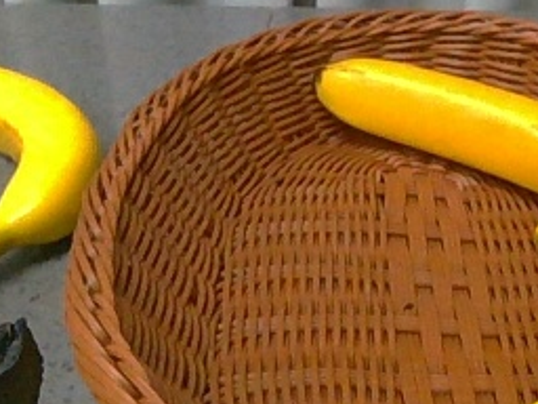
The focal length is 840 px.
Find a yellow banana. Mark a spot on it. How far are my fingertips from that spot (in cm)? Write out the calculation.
Where the fingertips would meet: at (350, 343), depth ≈ 10.0 cm
Yellow banana: at (490, 129), depth ≈ 38.0 cm
Ahead = object depth - fingertip depth = 38.0 - 10.0 = 28.0 cm
Right of the fingertips ≈ 8.6 cm
Down from the fingertips ≈ -3.4 cm
Straight-line distance = √(ahead² + right² + down²) = √(28.0² + 8.6² + (-3.4)²) = 29.5 cm
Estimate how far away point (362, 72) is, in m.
0.411
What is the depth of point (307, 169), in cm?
41.0
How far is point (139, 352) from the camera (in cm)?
26.3
